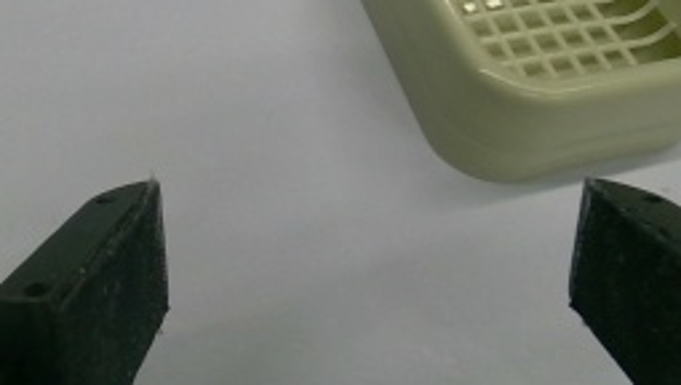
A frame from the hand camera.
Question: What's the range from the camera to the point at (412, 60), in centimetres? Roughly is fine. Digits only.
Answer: 17

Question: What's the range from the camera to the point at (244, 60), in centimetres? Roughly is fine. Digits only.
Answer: 18

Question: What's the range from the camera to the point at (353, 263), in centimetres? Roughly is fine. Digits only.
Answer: 14

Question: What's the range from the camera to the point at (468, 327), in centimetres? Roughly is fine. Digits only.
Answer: 14

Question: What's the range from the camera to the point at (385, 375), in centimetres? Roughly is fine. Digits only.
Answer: 13

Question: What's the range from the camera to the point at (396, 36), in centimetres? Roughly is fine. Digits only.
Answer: 17

